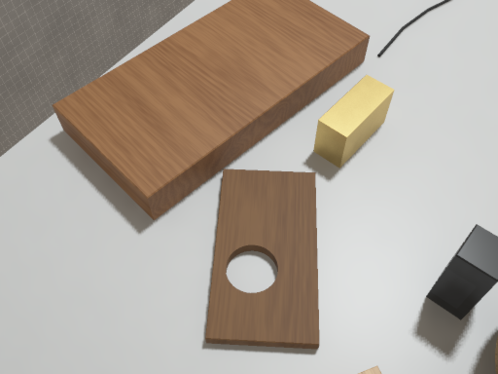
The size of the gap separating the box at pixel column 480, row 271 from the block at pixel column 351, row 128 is 0.10 m.
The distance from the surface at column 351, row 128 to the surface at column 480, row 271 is 0.13 m.
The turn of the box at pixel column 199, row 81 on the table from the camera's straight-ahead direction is 47 deg.
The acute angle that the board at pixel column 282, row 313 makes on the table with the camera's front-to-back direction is 4 deg.
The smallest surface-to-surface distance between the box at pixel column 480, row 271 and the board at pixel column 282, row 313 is 0.07 m.
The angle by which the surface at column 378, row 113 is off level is 89 deg.
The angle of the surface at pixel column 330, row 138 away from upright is 0 deg.
